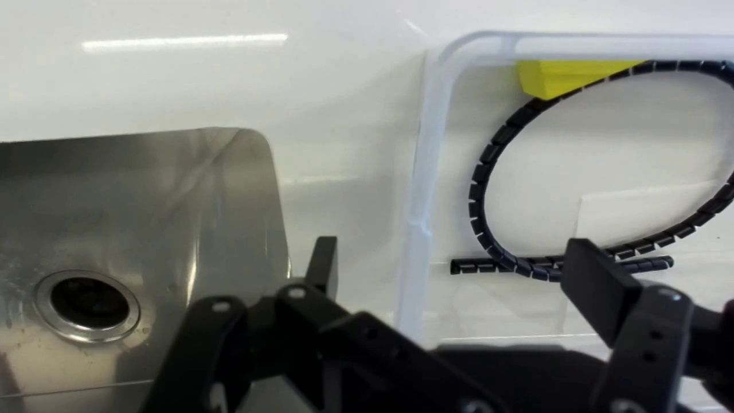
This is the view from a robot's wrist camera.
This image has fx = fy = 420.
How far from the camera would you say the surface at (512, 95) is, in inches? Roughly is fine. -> ~10 in
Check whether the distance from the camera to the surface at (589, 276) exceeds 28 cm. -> No
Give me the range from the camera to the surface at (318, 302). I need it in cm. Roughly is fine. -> ~11 cm
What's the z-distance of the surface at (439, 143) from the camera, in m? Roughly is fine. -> ~0.26 m
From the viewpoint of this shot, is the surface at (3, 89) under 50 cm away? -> Yes
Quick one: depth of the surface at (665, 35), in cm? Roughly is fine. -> ~24 cm
